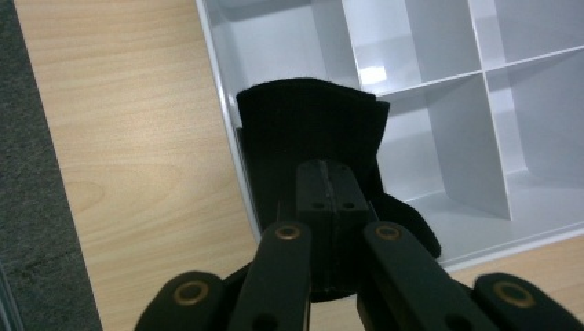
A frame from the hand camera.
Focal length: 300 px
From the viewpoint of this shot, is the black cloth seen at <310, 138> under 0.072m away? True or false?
false
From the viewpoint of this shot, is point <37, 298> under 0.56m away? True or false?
false
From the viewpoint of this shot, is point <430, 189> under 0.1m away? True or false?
false
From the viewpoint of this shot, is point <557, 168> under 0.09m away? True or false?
false
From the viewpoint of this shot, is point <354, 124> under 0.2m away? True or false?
true
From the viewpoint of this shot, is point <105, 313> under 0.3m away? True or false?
true
